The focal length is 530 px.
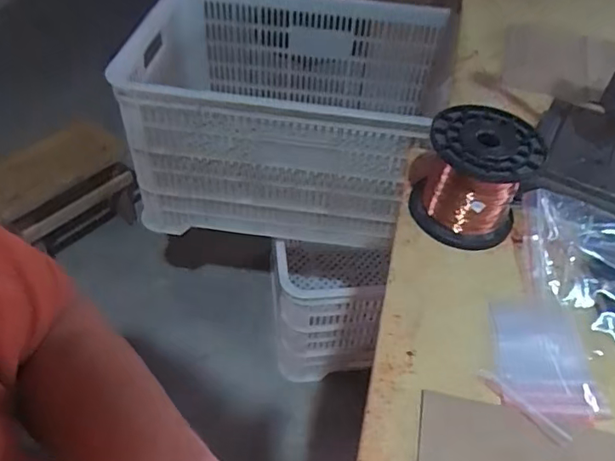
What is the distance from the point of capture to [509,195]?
0.456 m

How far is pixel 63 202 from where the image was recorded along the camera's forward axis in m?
1.388

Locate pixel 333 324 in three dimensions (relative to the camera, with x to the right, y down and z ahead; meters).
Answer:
(0.051, 0.188, 1.063)

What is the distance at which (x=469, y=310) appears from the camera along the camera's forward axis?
1.386 ft

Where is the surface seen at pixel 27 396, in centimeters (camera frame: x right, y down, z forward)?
(-16.3, 9.7, 31.4)

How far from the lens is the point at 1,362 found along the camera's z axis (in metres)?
0.302

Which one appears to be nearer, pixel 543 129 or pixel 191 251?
pixel 543 129

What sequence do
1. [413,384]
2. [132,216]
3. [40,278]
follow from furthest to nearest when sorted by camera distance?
[132,216] > [413,384] > [40,278]

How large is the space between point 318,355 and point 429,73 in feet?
2.258

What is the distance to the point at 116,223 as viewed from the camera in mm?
1412

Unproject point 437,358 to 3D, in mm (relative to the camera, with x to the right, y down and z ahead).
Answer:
(97, 95, 393)

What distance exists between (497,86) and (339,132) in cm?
23.8

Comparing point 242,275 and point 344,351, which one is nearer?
point 344,351

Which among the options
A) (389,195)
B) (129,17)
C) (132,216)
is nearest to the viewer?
(129,17)

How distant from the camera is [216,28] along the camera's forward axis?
3.407ft

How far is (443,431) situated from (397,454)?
0.037 meters

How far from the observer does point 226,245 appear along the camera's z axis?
4.136 ft

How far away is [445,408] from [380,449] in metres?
0.056

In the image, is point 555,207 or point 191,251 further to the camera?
point 191,251

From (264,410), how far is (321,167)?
596 mm

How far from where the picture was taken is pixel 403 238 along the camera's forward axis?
0.478 m

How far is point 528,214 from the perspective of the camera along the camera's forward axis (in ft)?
1.603

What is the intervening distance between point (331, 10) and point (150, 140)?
52.3 cm
